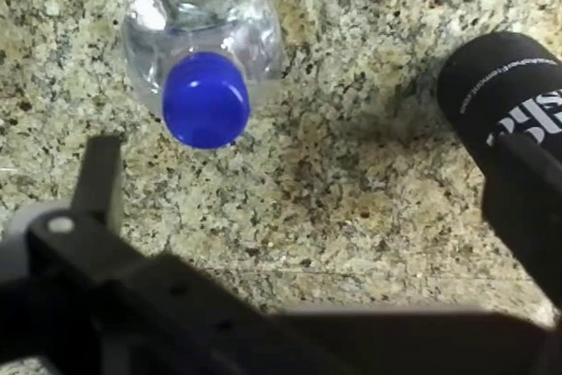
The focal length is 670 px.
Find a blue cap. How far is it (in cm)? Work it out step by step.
Position in the image: (204, 92)
Opposite edges: (195, 53), (213, 148)
Size in pixels = sqrt((213 - 195)^2 + (148 - 53)^2) = 97 px
Actual size ≈ 3.4 cm
Depth = focal length * actual size / size in pixels = 670 * 3.4 / 97 = 23.5 cm
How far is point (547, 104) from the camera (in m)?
0.332
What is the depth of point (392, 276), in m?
0.503
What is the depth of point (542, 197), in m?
0.136
